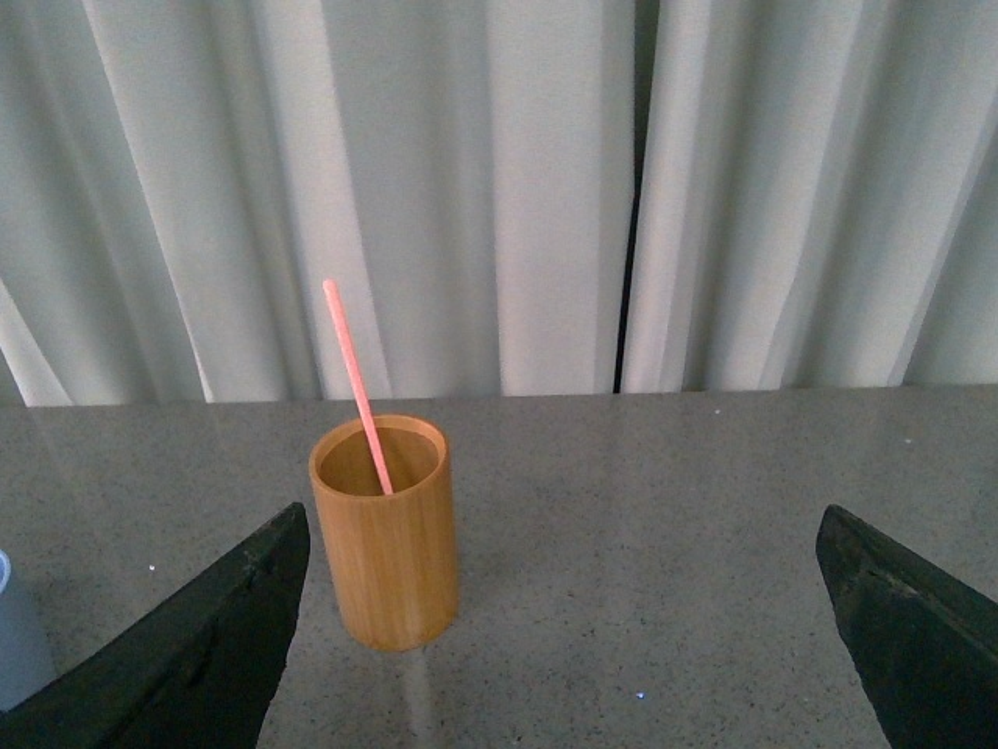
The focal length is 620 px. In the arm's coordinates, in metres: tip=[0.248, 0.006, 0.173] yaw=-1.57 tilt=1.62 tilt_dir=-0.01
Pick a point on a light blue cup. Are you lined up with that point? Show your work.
Light blue cup: pixel (25, 659)
Where the gripper would land if it went straight down: below the image
Gap right in the image: about -0.277 m
Gap up in the image: about 0.154 m
Image right, in the arm's axes = (cos(yaw), sin(yaw)) = (cos(-1.57), sin(-1.57)) = (0.001, -1.000)
Image up, in the arm's axes = (-sin(yaw), cos(yaw)) = (1.000, 0.001)
Move = gap right * image right + gap up * image up = -0.277 * (0.001, -1.000) + 0.154 * (1.000, 0.001) = (0.154, 0.277) m
Target = tip + move = (0.248, 0.006) + (0.154, 0.277) = (0.402, 0.283) m
Distance to move = sqrt(0.154^2 + 0.277^2) = 0.317 m
Lined up (within 0.02 m)? 0.317 >= 0.02, so no
